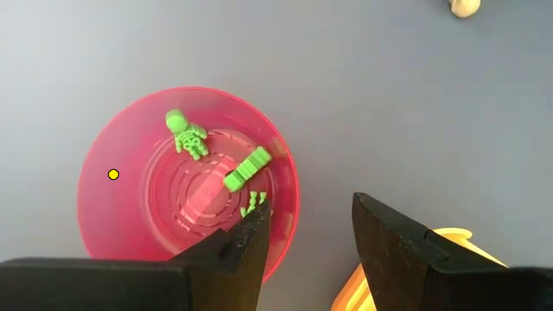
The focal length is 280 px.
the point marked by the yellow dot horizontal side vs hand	left
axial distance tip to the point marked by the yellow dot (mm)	52
